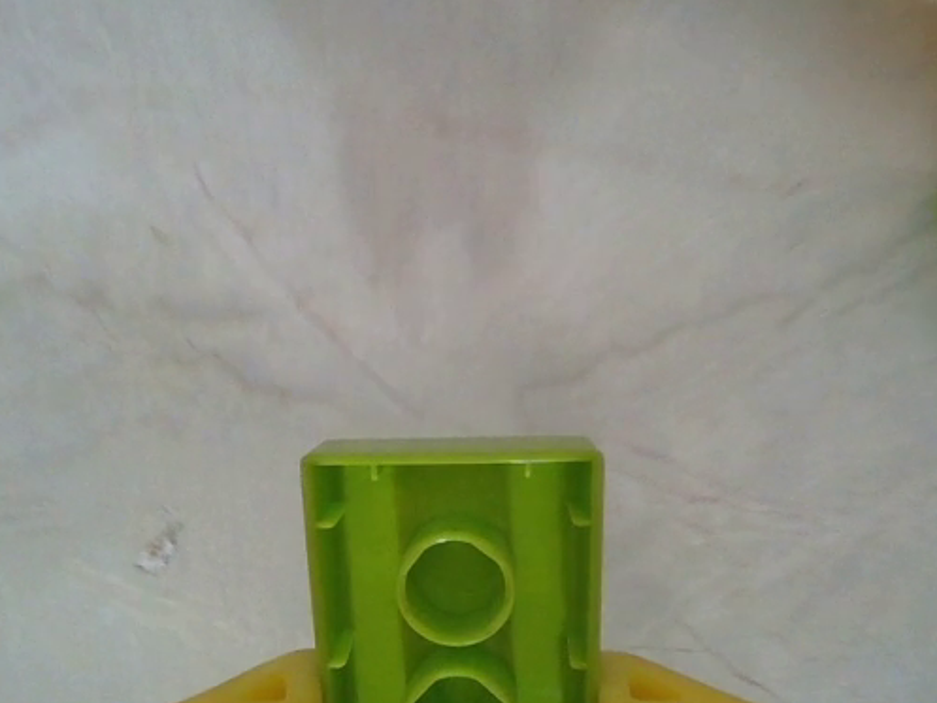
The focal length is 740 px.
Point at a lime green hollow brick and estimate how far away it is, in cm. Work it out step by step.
Pixel: (455, 547)
Endpoints: (321, 652), (598, 652)
Size in pixels = 598 - 321 = 277 px
Actual size ≈ 2.9 cm
Depth = focal length * actual size / size in pixels = 740 * 2.9 / 277 = 7.7 cm
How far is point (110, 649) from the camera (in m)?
0.137
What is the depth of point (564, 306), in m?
0.128
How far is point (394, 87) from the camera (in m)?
0.129
